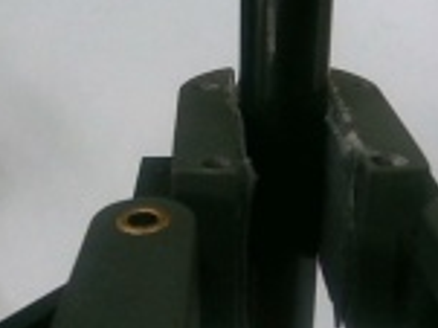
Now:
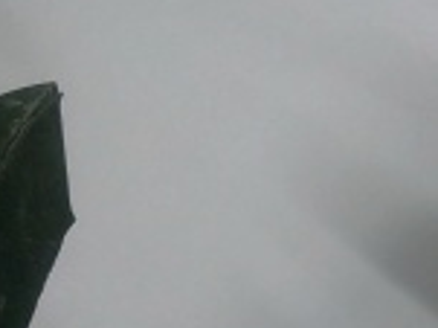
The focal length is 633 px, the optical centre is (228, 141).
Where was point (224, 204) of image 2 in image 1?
hidden
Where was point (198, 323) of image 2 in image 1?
out of view
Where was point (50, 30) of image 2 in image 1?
[95, 123]
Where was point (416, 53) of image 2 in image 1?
out of view
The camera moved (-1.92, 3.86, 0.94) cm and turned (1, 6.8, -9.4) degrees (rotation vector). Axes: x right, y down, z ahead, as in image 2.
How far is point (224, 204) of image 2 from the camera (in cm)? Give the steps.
Same point in image 1: hidden, so can't triangulate
Depth: about 23.6 cm
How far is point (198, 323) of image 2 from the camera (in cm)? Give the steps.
Same point in image 1: out of view, so can't triangulate
Depth: about 21.0 cm
